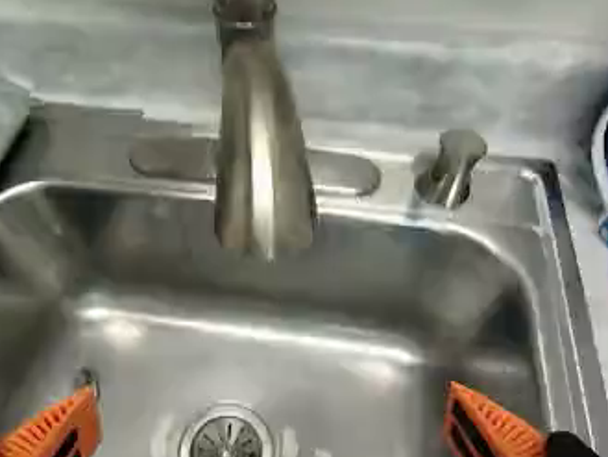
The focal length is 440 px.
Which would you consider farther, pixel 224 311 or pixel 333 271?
pixel 224 311

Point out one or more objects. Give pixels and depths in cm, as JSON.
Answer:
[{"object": "steel sink", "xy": [372, 335], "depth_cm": 56.5}, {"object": "faucet", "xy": [265, 139], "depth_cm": 20.8}]

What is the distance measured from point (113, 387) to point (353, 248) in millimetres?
347

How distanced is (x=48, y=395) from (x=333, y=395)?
35.6 cm

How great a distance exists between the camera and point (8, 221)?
1.477ft

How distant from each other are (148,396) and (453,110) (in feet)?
1.579

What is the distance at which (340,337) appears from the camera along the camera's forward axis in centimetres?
57.0

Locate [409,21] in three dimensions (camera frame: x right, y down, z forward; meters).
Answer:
(0.097, -0.192, 0.461)

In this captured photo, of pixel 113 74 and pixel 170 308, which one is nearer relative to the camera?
pixel 113 74

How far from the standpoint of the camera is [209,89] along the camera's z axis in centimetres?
50.2

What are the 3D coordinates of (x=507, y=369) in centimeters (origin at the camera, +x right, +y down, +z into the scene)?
(18.8, 13.2, 41.2)

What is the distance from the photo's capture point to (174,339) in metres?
0.562

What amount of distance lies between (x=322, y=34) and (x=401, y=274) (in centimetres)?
25.4

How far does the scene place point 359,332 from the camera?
1.860ft

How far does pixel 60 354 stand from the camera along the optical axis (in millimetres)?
526

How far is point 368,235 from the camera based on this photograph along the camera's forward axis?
18.21 inches

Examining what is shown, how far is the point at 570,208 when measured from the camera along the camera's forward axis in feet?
1.527

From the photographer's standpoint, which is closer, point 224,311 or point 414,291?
point 414,291
